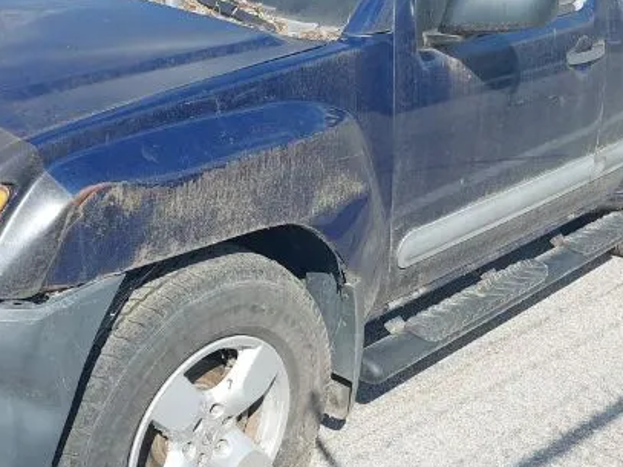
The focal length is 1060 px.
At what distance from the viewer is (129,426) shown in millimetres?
2392

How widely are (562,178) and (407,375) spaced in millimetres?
892

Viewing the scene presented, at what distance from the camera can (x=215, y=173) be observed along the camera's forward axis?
2376 millimetres

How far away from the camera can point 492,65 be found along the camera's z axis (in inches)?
129

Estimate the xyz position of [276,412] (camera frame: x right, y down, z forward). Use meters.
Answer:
(-0.10, 0.47, 2.85)

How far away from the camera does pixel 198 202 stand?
236 centimetres

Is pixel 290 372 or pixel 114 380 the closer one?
pixel 114 380

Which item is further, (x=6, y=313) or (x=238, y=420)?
(x=238, y=420)

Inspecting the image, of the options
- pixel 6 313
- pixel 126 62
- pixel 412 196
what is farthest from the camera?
pixel 412 196

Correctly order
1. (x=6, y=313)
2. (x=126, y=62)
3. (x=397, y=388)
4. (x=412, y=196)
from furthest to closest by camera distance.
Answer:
(x=397, y=388) > (x=412, y=196) > (x=126, y=62) > (x=6, y=313)

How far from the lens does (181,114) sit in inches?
94.7

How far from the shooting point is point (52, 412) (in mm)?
2200

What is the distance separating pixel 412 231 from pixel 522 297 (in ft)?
2.46

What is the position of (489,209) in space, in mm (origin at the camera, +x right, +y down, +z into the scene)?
(572, -82, 3522)

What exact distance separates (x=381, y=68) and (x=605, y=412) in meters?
1.58

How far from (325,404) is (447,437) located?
56 cm

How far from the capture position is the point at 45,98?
7.65 feet

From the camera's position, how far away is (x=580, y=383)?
12.9 feet

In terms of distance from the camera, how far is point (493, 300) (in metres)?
3.69

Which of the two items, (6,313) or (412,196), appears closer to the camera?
(6,313)

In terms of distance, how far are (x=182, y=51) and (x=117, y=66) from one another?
21 cm

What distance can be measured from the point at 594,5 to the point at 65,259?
7.67 feet

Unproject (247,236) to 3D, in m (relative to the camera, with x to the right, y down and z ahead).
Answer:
(-0.16, 0.01, 2.72)
